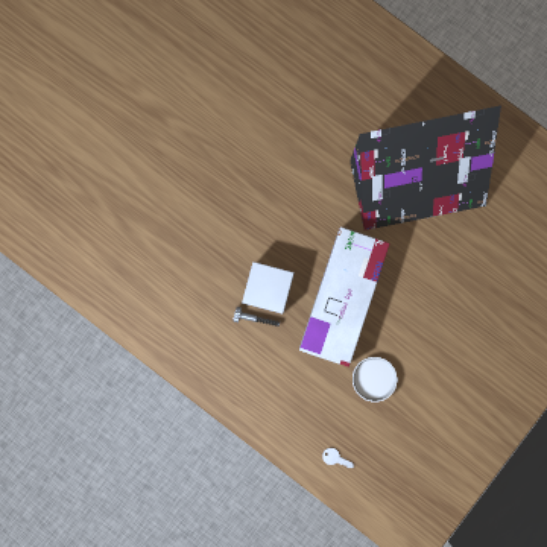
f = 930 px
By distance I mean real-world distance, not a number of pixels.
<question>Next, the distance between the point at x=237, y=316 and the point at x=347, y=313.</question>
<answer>14 cm</answer>
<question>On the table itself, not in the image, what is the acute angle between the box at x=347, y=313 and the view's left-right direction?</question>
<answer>71 deg</answer>
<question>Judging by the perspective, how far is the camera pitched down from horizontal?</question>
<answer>87 deg</answer>
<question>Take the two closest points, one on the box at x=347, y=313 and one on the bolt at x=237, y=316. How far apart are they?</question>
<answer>3 cm</answer>
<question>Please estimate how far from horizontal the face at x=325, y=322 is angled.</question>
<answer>0 deg</answer>
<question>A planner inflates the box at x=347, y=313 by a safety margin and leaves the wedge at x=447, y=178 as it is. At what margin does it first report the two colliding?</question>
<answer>1 cm</answer>
